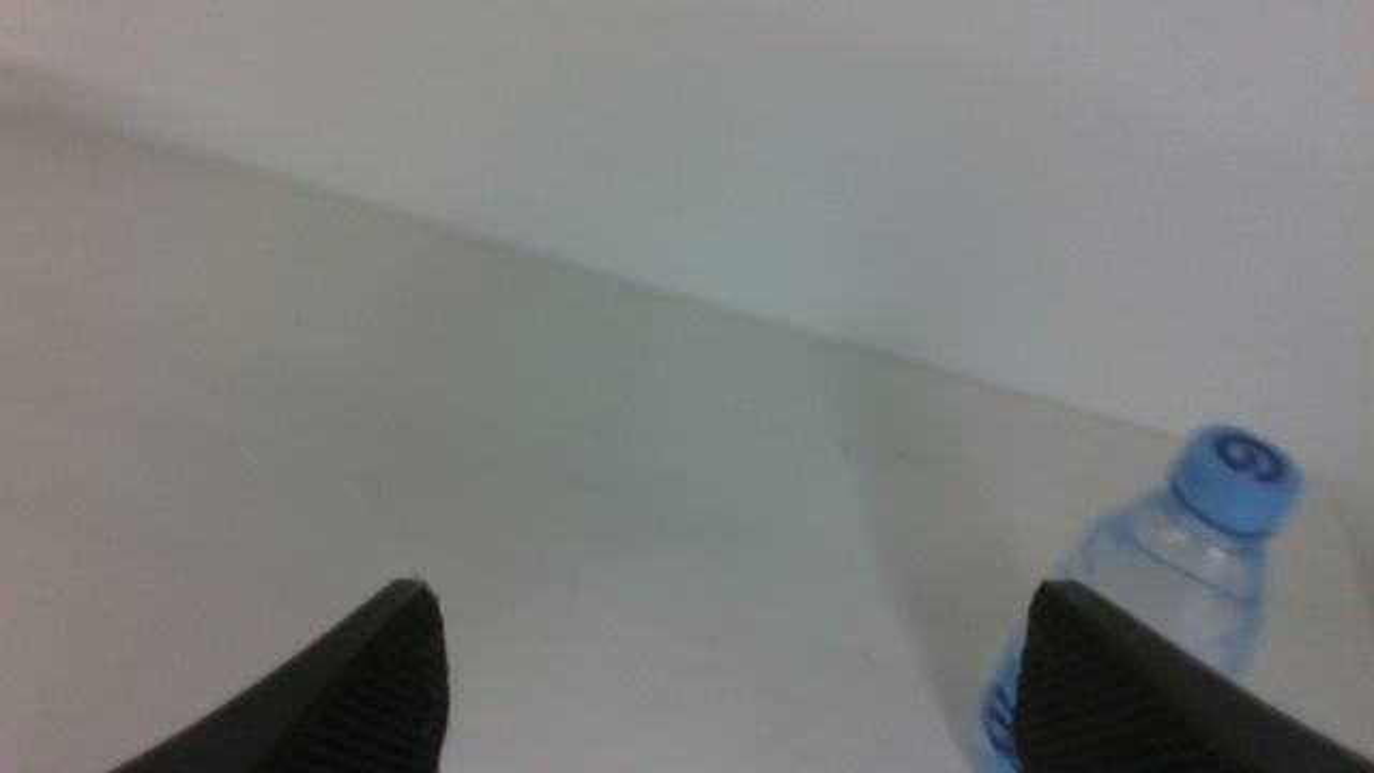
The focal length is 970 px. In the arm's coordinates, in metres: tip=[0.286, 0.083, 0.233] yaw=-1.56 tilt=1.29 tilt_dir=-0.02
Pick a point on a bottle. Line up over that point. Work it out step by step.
Bottle: at (1171, 555)
Where the gripper would land: below the image
Offset right in the image ≈ 0.147 m
Offset up in the image ≈ 0.124 m
Image right, in the arm's axes = (cos(yaw), sin(yaw)) = (cos(-1.56), sin(-1.56)) = (0.011, -1.000)
Image up, in the arm's axes = (-sin(yaw), cos(yaw)) = (1.000, 0.011)
Move = offset right × image right + offset up × image up = 0.147 × (0.011, -1.000) + 0.124 × (1.000, 0.011) = (0.126, -0.146) m
Goal = tip + move = (0.286, 0.083) + (0.126, -0.146) = (0.412, -0.063) m
Distance to move = √(0.126² + (-0.146)²) = 0.193 m
Already lined up (within 0.02 m)? 0.193 ≥ 0.02, so no
